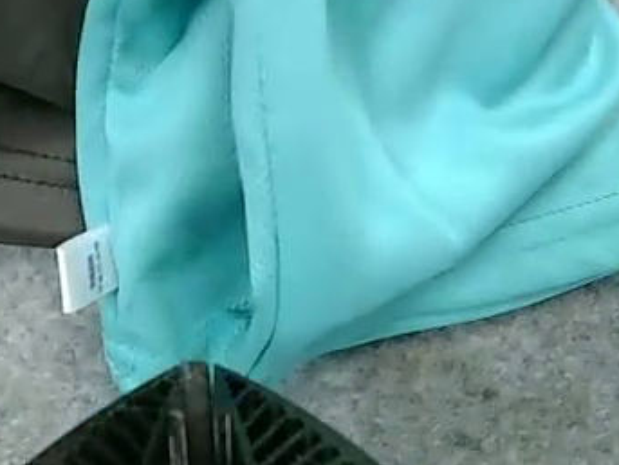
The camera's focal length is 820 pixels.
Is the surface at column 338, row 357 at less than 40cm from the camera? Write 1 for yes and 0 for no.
1
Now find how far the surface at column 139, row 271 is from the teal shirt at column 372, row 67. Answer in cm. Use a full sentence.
Measured in 3D, the distance from the teal shirt at column 372, row 67 to the surface at column 139, row 271 is 7cm.
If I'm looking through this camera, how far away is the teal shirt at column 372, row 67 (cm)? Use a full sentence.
From the lens, the teal shirt at column 372, row 67 is about 18cm away.
